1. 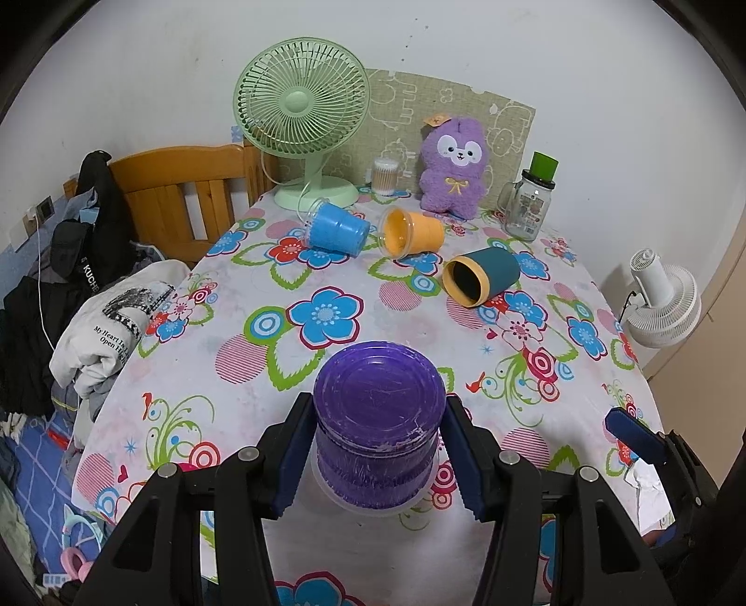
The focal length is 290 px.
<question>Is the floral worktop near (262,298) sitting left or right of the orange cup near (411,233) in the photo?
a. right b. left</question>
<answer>b</answer>
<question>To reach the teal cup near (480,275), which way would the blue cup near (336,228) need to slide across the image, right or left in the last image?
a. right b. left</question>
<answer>a</answer>
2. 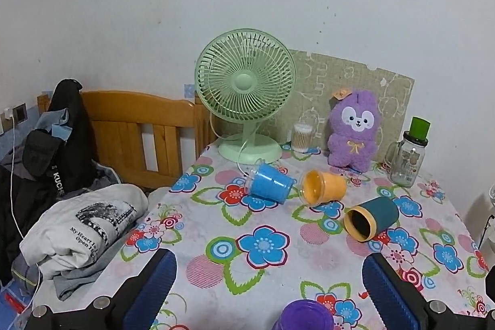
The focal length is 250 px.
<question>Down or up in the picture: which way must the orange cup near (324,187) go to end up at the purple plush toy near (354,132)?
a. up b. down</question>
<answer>a</answer>
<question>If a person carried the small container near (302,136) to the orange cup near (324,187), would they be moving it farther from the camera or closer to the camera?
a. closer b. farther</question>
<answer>a</answer>
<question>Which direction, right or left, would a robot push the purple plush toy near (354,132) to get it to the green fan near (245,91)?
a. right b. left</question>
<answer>b</answer>
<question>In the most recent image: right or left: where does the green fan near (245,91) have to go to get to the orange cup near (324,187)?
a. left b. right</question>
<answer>b</answer>
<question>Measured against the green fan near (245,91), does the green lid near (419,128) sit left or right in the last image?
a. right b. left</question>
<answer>a</answer>
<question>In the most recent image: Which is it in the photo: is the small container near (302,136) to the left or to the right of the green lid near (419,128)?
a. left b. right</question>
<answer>a</answer>
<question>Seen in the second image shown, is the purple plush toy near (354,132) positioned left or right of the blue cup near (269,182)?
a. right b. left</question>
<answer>a</answer>
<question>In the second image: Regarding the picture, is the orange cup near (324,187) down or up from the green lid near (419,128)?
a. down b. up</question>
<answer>a</answer>
